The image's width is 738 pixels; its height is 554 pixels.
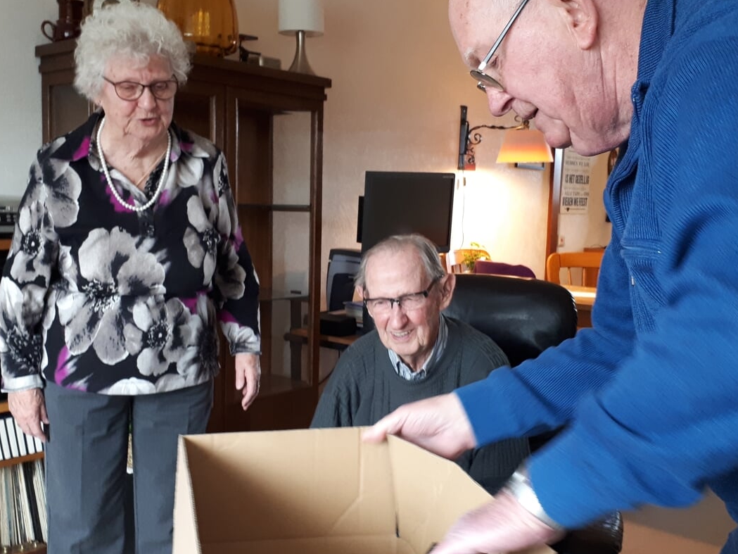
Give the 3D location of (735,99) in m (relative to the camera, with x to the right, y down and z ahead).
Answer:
(0.24, -0.12, 0.51)

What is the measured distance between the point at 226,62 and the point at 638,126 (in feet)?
7.07

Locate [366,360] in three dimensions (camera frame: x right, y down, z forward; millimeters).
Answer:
(-5, 191, 1780)

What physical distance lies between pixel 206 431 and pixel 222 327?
30 centimetres

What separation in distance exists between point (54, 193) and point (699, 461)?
160cm

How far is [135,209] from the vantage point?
180 centimetres

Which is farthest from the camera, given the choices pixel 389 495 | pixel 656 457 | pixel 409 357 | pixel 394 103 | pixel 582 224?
pixel 582 224

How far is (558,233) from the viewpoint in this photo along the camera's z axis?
5.89m

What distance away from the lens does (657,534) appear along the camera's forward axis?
2.82 meters

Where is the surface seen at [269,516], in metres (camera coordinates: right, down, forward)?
(-0.12, 0.28, 0.89)

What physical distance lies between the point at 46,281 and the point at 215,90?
1.07 metres

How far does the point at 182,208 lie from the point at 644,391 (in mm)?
1485

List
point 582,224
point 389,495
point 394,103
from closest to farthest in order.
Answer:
point 389,495 → point 394,103 → point 582,224

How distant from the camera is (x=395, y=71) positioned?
4.06m

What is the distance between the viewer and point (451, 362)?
174 centimetres

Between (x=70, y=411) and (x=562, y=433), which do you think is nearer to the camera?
(x=562, y=433)

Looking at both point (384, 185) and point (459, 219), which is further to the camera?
point (459, 219)

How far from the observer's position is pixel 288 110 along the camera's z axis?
3.00 meters

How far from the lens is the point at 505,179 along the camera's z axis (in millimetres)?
5070

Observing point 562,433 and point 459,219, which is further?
point 459,219

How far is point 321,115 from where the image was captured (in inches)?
120

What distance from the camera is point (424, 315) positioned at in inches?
69.3

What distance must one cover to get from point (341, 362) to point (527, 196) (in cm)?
385
